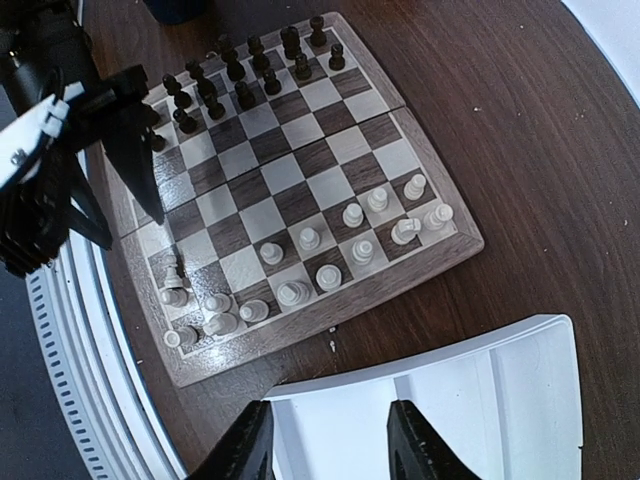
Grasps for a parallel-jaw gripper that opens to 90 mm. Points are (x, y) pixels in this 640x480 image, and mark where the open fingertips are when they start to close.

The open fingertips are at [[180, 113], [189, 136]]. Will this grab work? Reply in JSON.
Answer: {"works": true}

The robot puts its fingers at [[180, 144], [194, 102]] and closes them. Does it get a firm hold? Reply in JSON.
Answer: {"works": true}

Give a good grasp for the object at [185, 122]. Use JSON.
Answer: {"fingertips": [[173, 136], [200, 109]]}

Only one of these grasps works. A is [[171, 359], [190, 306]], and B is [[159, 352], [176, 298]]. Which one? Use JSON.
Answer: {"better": "A", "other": "slips"}

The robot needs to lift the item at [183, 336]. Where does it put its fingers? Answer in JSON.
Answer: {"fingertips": [[181, 313], [191, 357]]}

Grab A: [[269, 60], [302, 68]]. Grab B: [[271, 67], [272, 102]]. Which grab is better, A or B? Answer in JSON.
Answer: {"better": "B", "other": "misses"}

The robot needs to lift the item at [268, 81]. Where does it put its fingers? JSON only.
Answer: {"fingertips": [[258, 87], [286, 82]]}

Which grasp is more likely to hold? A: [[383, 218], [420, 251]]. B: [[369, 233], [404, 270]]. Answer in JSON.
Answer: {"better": "A", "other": "slips"}

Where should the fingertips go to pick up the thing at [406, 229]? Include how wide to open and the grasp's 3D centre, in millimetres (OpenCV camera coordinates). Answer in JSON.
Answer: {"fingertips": [[400, 215], [405, 256]], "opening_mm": 33, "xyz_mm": [59, -1, 256]}

